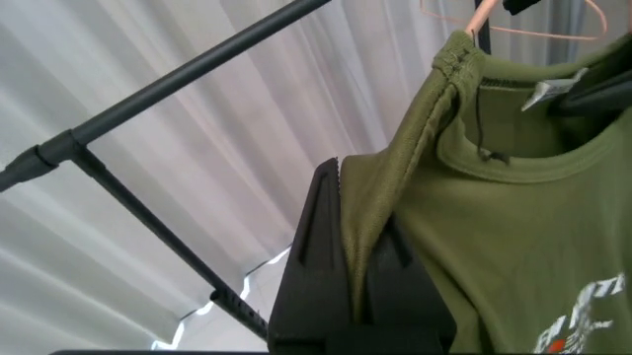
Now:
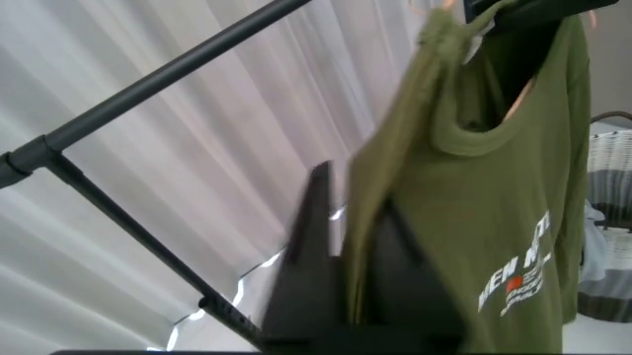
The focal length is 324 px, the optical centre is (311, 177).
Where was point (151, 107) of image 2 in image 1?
[165, 106]
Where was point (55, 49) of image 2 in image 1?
[75, 48]
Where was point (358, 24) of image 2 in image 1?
[369, 26]
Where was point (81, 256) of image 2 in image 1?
[93, 250]
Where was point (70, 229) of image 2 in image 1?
[84, 222]
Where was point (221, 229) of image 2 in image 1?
[229, 226]
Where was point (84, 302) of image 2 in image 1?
[95, 294]
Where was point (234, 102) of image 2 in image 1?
[245, 101]
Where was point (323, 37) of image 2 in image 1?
[333, 39]
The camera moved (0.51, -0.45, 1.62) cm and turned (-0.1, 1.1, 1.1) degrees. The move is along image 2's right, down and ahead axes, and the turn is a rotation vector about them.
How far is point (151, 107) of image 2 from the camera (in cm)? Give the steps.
Match in image 1: (165, 106)
Lens distortion: small
Corrected for the turn = (165, 106) rotated by (0.1, -1.1, -1.1) degrees = (156, 108)
Shift in x = 156 - 151 = 5 px, too small to triangulate
Depth by eye: about 110.8 cm
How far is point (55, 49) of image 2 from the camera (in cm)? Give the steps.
Match in image 1: (75, 48)
Lens distortion: small
Corrected for the turn = (75, 48) rotated by (0.1, -1.1, -1.1) degrees = (63, 50)
Shift in x = 63 - 55 = 8 px, too small to triangulate
Depth by eye: about 86.2 cm
